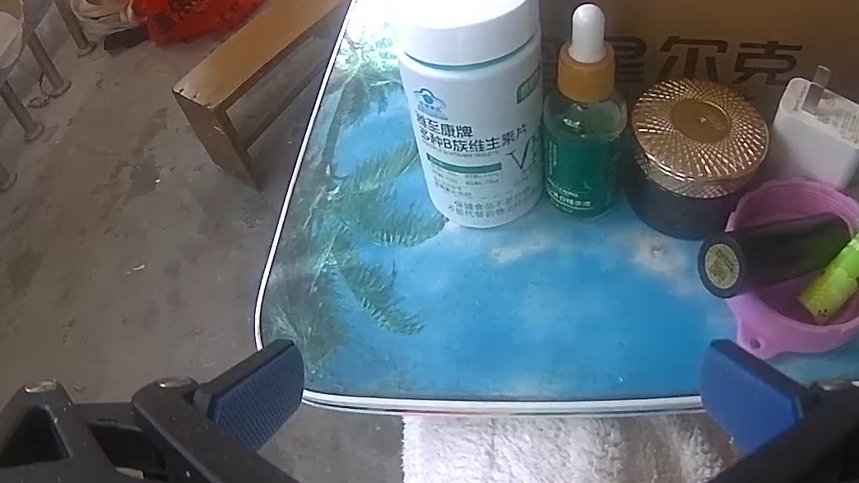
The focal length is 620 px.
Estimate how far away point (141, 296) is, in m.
0.827
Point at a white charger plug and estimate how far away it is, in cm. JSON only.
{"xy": [822, 136], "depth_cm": 23.3}
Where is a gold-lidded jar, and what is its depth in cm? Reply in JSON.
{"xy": [698, 156], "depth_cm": 23.2}
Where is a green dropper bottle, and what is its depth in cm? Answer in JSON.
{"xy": [583, 144], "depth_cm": 23.2}
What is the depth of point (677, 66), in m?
0.269
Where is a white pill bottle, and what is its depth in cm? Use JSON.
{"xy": [476, 103], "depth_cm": 21.1}
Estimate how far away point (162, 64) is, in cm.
119.5
